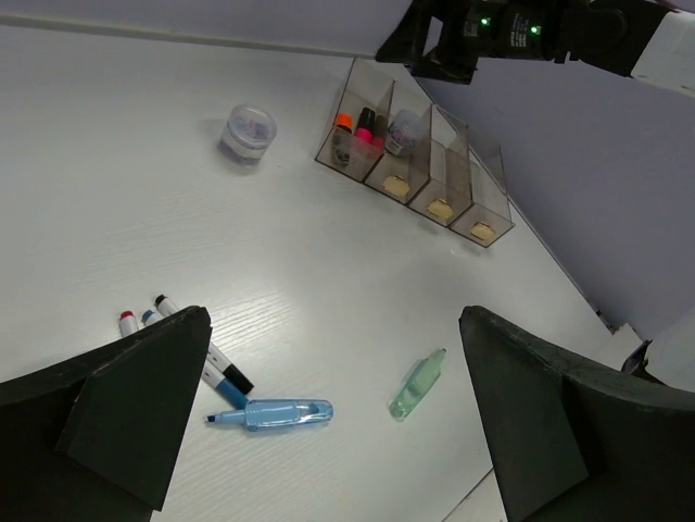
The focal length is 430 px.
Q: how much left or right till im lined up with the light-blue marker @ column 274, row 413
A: Left by 0.063 meters
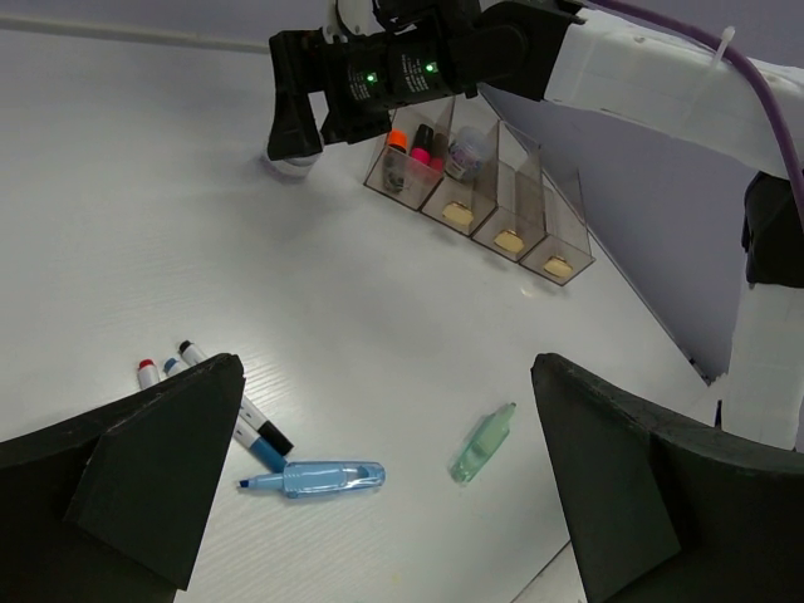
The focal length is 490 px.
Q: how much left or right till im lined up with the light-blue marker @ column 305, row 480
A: Left by 0.071 meters
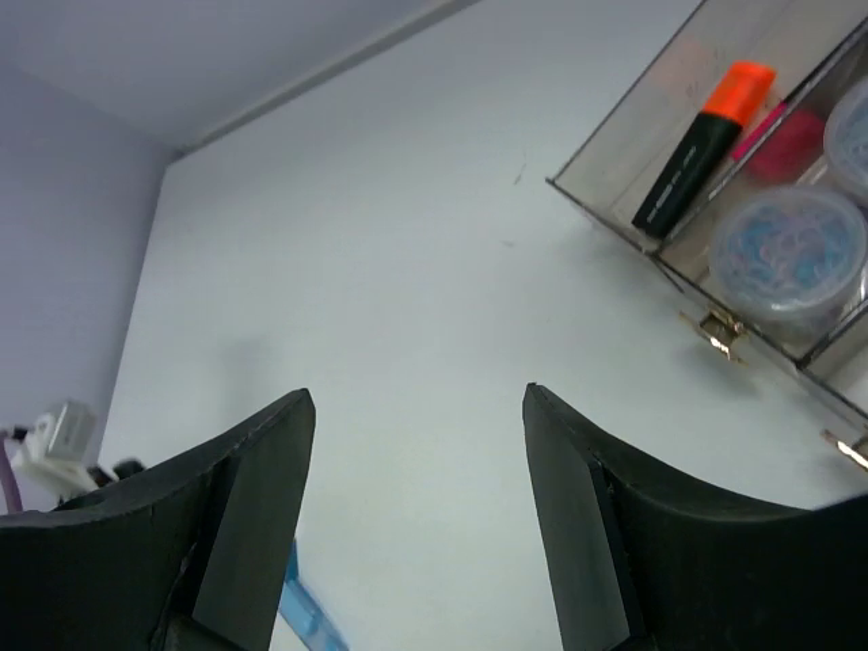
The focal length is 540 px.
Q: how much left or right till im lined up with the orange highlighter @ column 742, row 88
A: Right by 0.176 meters
